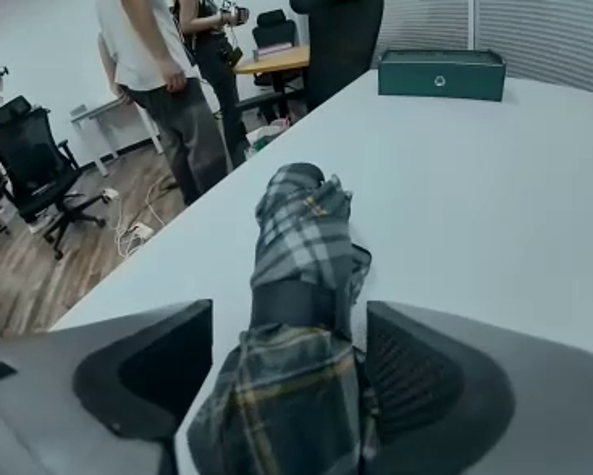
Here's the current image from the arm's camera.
> What depth would a depth sensor at the camera report for the point at column 428, row 41, in metres? Roughly is fine. Number only.
0.87
> What depth would a depth sensor at the camera report for the umbrella seen at column 298, row 244, in metres? Roughly is fine. Number only.
0.12
> What depth would a depth sensor at the camera report for the point at column 128, row 238, in metres? Roughly is fine. Number only.
1.38
> What depth would a depth sensor at the camera report for the point at column 73, row 220, in metres? Roughly is fine. Number only.
1.46
